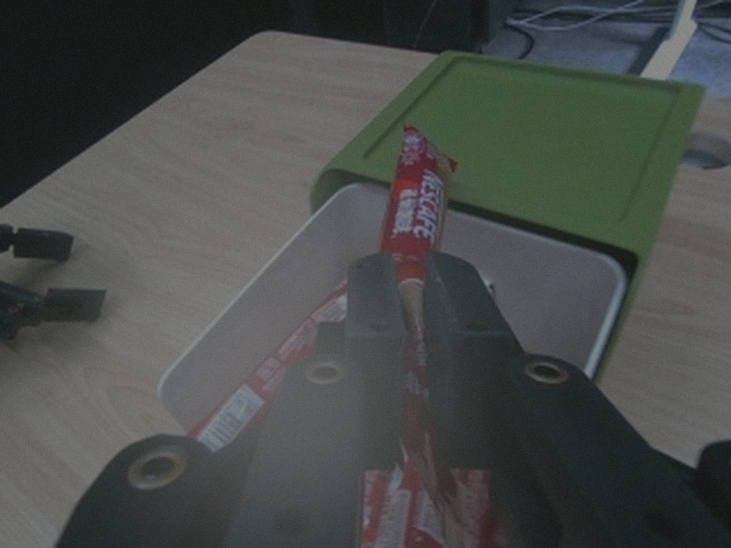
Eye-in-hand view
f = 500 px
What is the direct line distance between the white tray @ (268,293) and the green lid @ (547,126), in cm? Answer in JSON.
{"estimate_cm": 15.2}
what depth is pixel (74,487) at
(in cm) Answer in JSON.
{"estimate_cm": 28.2}
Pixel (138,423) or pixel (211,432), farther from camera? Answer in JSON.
{"estimate": "pixel (138,423)"}
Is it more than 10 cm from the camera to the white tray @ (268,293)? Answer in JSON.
{"estimate": true}
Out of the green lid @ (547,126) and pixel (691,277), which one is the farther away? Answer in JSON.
{"estimate": "pixel (691,277)"}
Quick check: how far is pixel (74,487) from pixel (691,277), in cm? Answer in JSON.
{"estimate_cm": 39.6}
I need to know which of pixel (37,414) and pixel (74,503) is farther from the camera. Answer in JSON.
{"estimate": "pixel (37,414)"}
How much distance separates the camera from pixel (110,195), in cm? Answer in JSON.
{"estimate_cm": 47.3}
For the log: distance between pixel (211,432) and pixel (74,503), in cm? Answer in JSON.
{"estimate_cm": 14.6}
